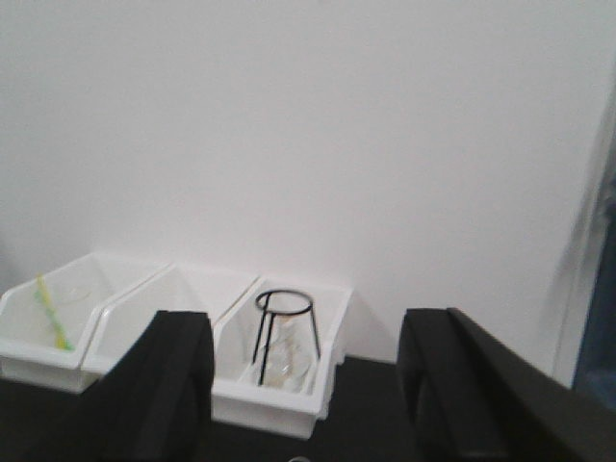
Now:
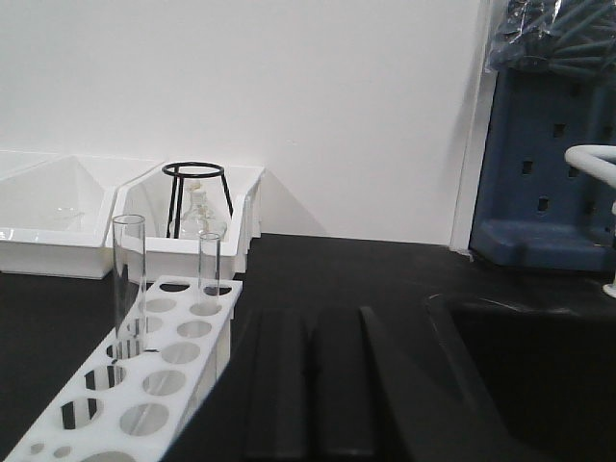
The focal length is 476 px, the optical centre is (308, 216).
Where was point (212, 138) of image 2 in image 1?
[302, 259]
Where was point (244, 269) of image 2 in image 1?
[326, 415]
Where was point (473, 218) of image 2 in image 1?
[578, 363]
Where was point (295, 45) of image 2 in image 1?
[388, 178]
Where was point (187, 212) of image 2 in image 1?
[274, 342]
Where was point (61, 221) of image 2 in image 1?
hidden
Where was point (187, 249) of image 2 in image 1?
[273, 401]
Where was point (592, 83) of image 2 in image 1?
out of view
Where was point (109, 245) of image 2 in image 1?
hidden
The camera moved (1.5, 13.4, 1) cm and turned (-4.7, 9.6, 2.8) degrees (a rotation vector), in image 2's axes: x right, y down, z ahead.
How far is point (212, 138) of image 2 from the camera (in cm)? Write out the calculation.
Match in image 1: (302, 259)
Lens distortion: small
Without the rotation = (302, 259) rotated by (4.7, -9.6, -2.8) degrees = (223, 222)
Parallax in y = 222 - 138 = 84 px
Pixels from centre = 222 - 216 = 6 px
Depth = (focal length * move down - pixels from centre * move ahead) / parallax = (476 * 13.4 - 6 * 1) / 84 = (6378.4 - 6) / 84 = 6372.4 / 84 = 75.9 cm
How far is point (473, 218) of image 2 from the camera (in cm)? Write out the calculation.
Match in image 1: (578, 363)
Lens distortion: small
Without the rotation = (578, 363) rotated by (4.7, -9.6, -2.8) degrees = (482, 302)
Parallax in y = 302 - 218 = 84 px
Pixels from centre = 302 - 216 = 86 px
Depth = (focal length * move down - pixels from centre * move ahead) / parallax = (476 * 13.4 - 86 * 1) / 84 = (6378.4 - 86) / 84 = 6292.4 / 84 = 74.9 cm
